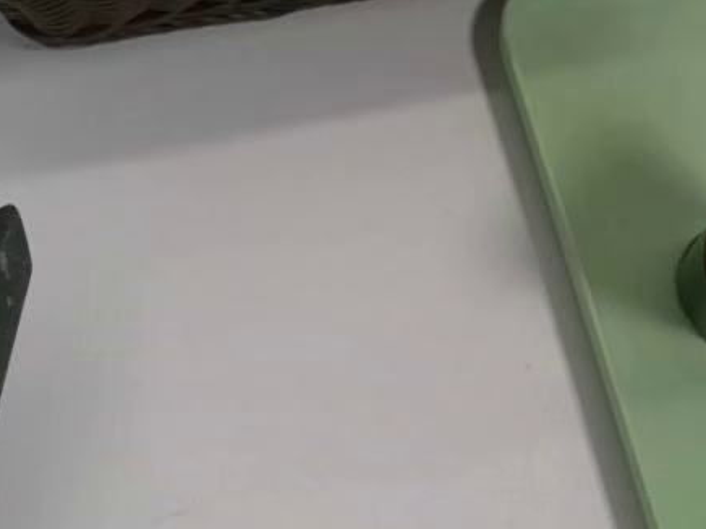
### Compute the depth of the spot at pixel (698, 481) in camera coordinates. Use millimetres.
About 341 mm from the camera.

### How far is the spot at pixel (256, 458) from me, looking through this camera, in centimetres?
About 33.4 cm.

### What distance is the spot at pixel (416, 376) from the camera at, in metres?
Its depth is about 0.349 m.

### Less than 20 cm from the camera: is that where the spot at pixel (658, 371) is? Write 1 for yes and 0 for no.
0

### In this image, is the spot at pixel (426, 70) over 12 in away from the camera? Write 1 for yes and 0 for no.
1

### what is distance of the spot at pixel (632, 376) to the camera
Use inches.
That's 13.9 in.

